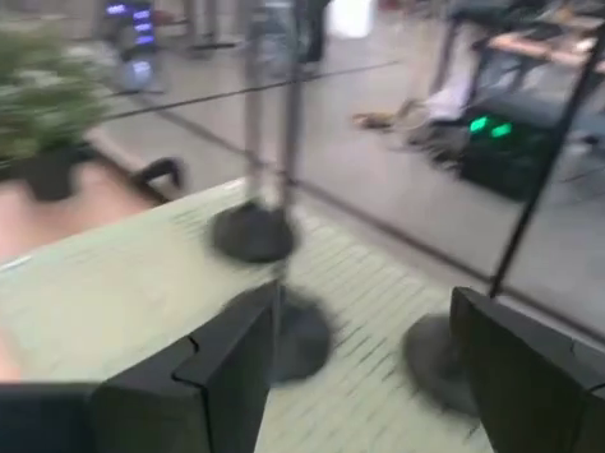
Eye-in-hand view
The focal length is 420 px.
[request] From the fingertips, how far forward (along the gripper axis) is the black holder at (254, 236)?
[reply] About 16.7 cm, forward only.
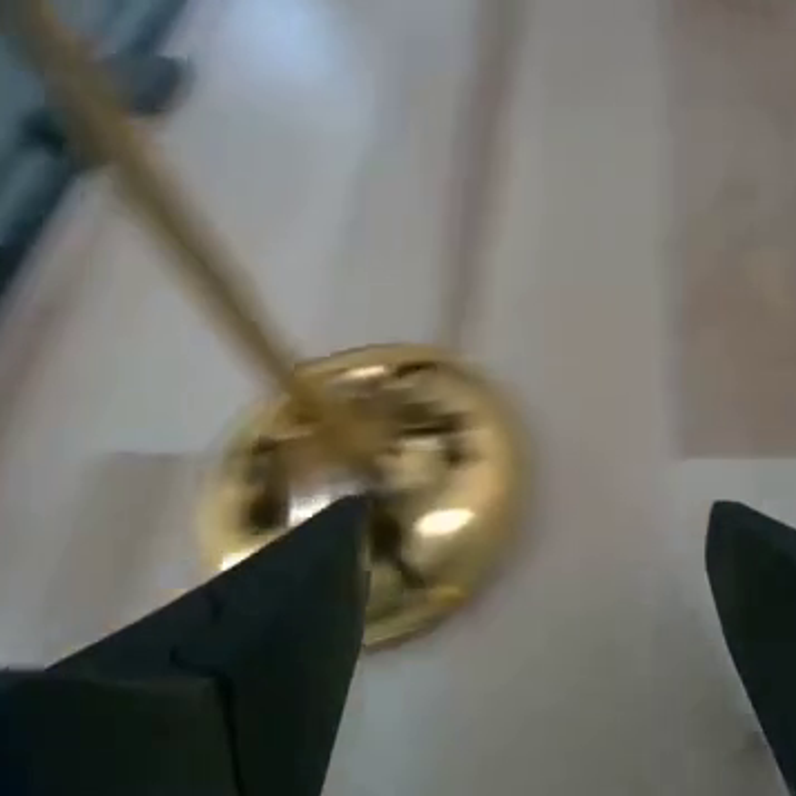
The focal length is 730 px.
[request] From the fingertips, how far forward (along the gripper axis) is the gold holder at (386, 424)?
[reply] About 3.5 cm, forward only.
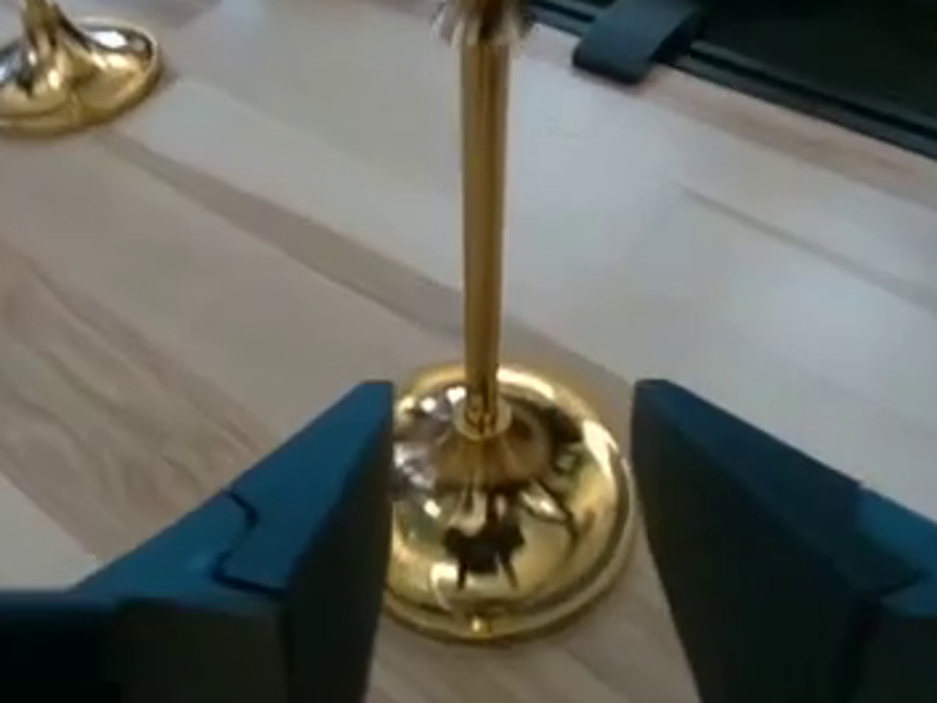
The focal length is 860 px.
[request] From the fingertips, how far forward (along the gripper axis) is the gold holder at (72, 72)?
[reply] About 20.6 cm, forward only.
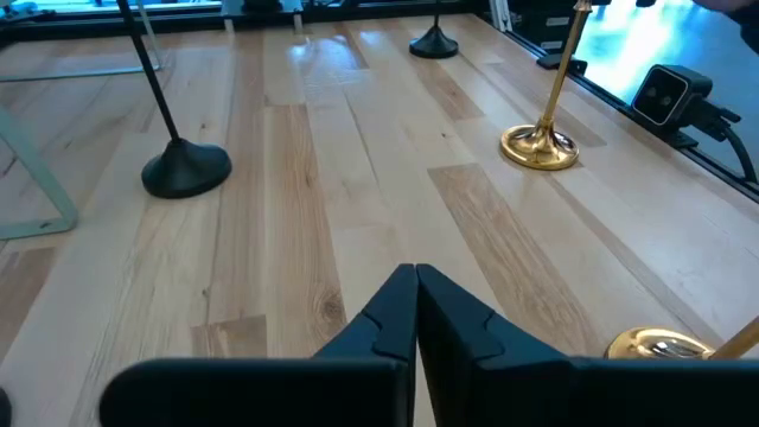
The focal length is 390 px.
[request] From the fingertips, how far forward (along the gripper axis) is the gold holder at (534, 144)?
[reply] About 24.5 cm, forward only.
